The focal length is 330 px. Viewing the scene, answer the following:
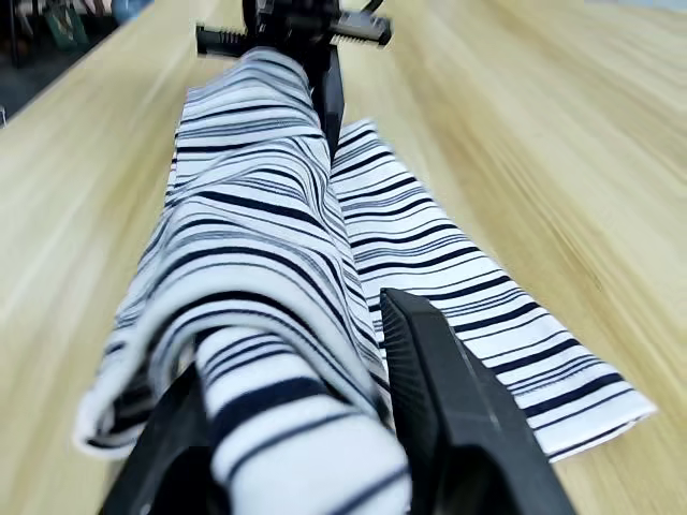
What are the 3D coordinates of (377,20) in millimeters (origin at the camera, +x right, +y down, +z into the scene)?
(23, -164, 209)

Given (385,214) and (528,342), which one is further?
(385,214)

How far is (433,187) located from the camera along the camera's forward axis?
20.7 cm

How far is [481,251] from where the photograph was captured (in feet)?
0.560

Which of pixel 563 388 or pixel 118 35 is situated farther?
pixel 118 35

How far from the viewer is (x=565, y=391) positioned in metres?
0.122

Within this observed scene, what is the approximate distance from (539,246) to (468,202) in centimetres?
4.7

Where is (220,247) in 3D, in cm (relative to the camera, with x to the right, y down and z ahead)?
(-2.7, -0.7, 7.3)

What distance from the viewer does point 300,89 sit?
0.582ft

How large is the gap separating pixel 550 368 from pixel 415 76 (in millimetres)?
315

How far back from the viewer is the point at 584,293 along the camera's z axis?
0.156 metres

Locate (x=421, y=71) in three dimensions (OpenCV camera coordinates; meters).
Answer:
(0.083, -0.214, 0.341)

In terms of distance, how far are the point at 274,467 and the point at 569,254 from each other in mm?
185

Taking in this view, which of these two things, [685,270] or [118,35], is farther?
[118,35]

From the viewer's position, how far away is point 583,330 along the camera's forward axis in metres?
0.141

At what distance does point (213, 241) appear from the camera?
0.075 meters

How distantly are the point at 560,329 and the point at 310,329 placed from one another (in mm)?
124

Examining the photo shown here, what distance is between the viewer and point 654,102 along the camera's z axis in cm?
30.7

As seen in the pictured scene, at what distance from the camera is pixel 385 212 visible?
0.188 m

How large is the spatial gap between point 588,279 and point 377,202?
0.116m

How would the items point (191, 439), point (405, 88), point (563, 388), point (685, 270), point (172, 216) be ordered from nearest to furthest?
point (191, 439) < point (172, 216) < point (563, 388) < point (685, 270) < point (405, 88)

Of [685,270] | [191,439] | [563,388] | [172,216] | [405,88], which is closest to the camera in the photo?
[191,439]

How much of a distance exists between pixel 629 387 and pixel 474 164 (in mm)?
161
